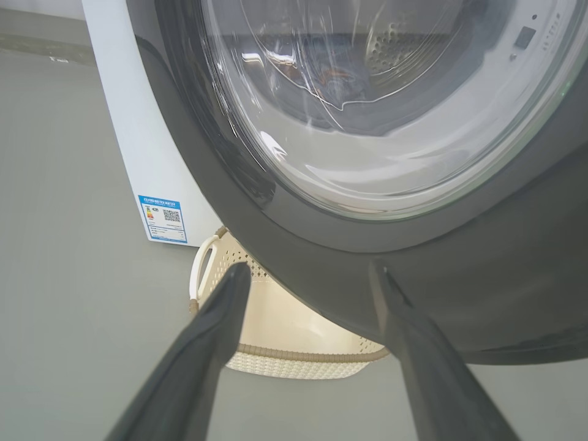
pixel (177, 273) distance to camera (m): 0.561
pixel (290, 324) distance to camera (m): 0.523
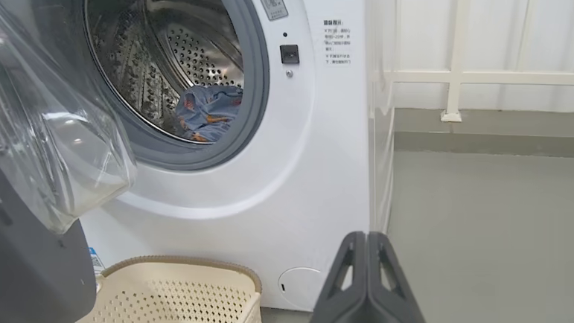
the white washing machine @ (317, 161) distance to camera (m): 0.464
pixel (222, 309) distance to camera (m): 0.620
